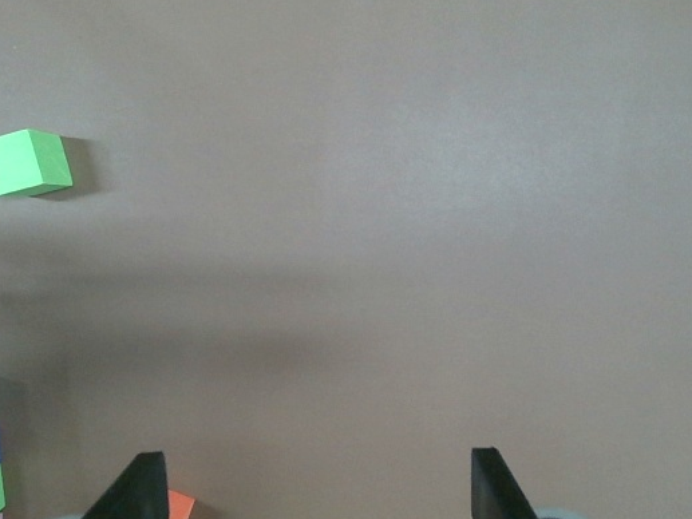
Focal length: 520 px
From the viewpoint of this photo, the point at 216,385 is 641 millimeters away.
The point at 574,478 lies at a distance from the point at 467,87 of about 486 millimeters.
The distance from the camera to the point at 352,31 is 587 millimeters.
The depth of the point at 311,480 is 646 millimeters.
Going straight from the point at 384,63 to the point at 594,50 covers 234 millimeters.
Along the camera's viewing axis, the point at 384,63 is 588 millimeters out.
